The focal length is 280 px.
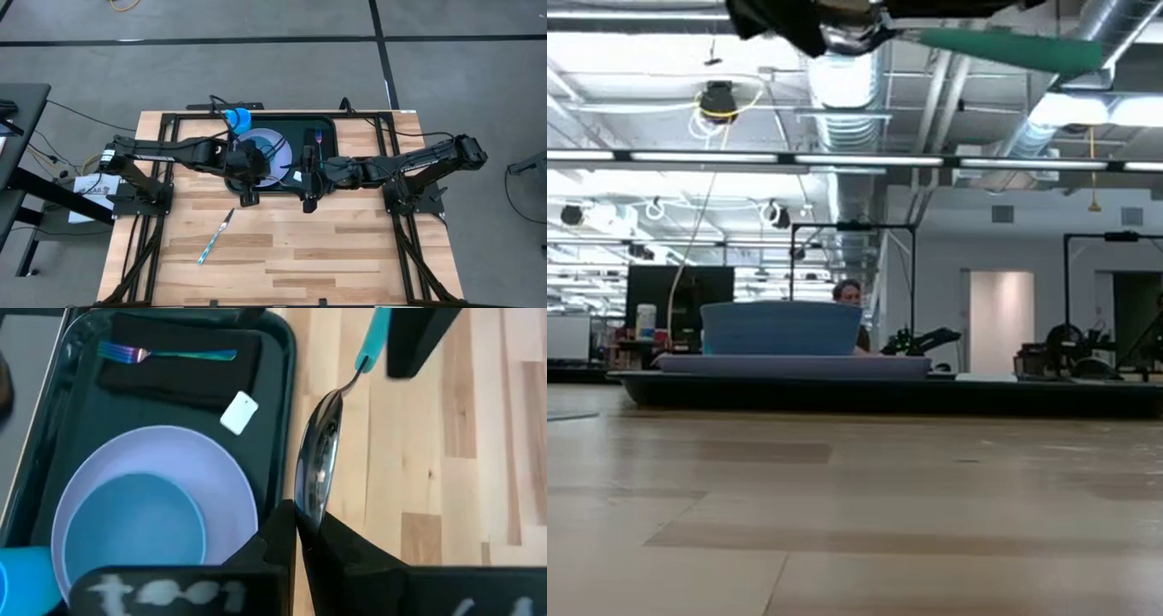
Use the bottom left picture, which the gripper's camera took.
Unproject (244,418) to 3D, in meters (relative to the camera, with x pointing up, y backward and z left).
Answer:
(0.063, -0.372, 0.042)

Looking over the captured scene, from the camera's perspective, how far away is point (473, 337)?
1.233 ft

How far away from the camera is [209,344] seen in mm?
400

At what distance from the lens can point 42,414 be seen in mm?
388

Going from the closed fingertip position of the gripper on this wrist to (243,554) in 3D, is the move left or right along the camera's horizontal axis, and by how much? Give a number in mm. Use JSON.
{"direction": "left", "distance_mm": 18}

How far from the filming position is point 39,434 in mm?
384

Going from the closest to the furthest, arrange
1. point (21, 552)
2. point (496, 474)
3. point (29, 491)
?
1. point (21, 552)
2. point (496, 474)
3. point (29, 491)

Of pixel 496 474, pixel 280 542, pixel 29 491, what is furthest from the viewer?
pixel 29 491

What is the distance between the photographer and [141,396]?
39.9 cm

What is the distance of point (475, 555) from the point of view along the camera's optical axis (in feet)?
1.044

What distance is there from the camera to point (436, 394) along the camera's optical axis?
0.364 m

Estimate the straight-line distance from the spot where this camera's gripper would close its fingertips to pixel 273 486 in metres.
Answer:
0.234

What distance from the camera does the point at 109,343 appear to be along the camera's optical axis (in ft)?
1.379

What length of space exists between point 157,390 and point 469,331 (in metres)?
0.442

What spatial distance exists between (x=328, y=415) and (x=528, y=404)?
409mm

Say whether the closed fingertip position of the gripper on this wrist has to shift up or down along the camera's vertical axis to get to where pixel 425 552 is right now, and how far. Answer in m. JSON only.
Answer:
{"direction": "down", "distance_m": 0.084}

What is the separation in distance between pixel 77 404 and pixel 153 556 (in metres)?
0.260

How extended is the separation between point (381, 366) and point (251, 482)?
0.238 m

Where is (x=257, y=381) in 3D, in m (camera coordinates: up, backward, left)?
(0.117, -0.387, 0.025)

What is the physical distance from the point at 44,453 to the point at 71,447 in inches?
1.41

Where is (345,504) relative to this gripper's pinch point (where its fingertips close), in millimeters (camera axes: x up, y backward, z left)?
(-30, -235, -77)

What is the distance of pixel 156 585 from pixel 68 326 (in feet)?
1.758

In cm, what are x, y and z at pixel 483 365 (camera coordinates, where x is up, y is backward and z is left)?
(13.3, -36.6, -27.8)

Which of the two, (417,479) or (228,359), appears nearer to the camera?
(417,479)

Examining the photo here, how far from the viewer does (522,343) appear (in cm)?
36.8

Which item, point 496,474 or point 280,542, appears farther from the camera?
point 496,474

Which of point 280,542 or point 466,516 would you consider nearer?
point 280,542
